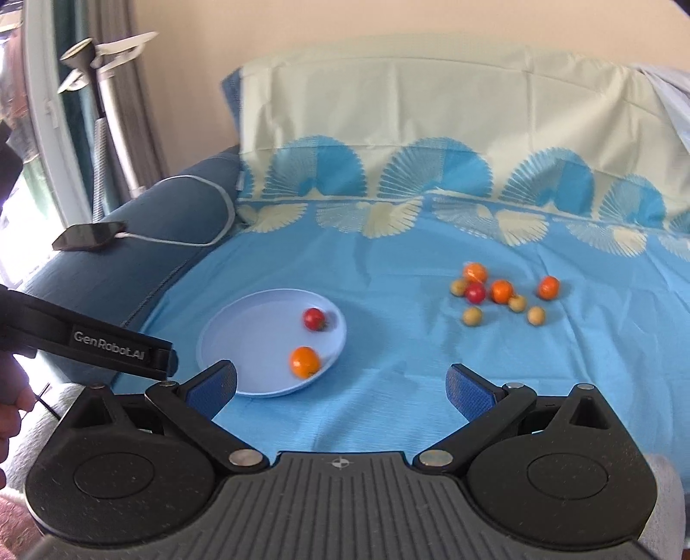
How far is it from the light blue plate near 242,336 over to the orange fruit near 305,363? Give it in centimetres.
I'd say 12.2 centimetres.
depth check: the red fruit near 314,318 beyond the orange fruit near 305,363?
Yes
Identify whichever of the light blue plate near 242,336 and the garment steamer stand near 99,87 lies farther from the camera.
the garment steamer stand
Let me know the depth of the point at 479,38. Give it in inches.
About 20.3 inches from the camera.
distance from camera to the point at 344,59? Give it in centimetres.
Depth: 60.5 centimetres.
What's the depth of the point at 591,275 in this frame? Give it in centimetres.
The point at 591,275 sits about 44.7 centimetres away.
